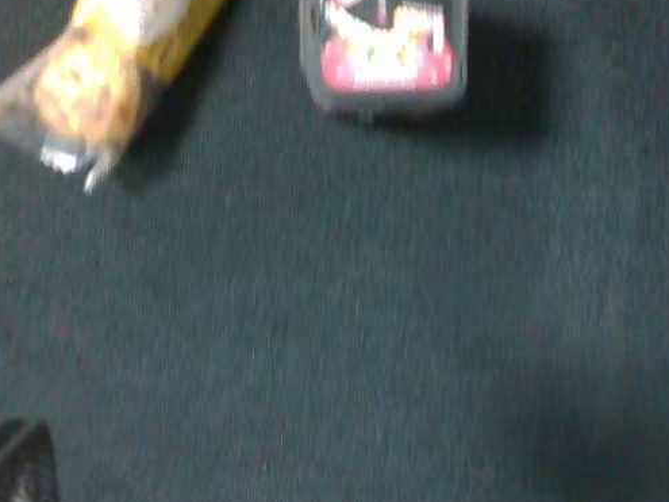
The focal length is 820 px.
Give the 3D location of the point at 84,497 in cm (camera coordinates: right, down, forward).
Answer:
(-9.4, 9.3, 31.4)

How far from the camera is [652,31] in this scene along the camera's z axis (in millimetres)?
294

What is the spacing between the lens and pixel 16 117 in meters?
0.271

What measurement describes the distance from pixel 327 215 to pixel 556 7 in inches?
4.29

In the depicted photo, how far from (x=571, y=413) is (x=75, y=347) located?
0.187m

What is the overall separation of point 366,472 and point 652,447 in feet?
0.357

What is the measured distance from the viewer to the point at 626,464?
0.314 metres

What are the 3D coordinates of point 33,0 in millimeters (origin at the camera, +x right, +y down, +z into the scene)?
(-104, -87, 291)

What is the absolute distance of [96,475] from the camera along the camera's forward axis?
0.312m

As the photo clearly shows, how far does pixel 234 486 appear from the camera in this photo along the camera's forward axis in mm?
313

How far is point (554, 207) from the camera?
30.1cm

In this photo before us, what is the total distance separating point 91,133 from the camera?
27.3 centimetres

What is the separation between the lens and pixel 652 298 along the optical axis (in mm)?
306

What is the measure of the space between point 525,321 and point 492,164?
0.060 meters

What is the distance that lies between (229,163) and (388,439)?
4.70 inches

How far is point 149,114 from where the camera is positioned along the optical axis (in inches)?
11.63

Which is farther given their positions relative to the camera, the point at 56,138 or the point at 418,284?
the point at 418,284

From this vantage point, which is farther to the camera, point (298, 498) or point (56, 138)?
point (298, 498)

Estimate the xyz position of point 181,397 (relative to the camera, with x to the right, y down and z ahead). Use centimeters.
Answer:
(-5.7, 5.5, 30.9)

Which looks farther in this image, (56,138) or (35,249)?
(35,249)

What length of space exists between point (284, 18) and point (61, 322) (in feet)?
0.449
